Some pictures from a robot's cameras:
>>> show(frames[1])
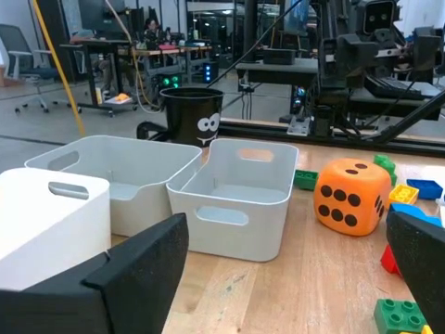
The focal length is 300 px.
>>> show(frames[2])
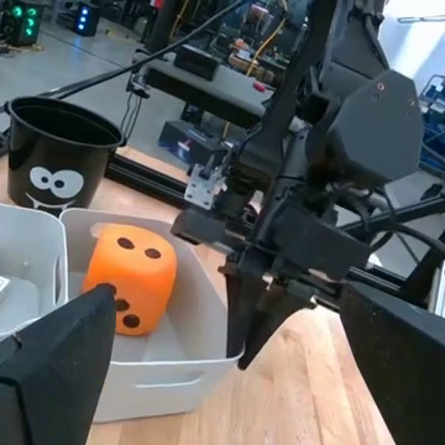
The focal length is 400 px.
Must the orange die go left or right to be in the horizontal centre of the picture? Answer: right
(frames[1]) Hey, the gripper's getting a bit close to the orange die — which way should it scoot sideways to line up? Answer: right
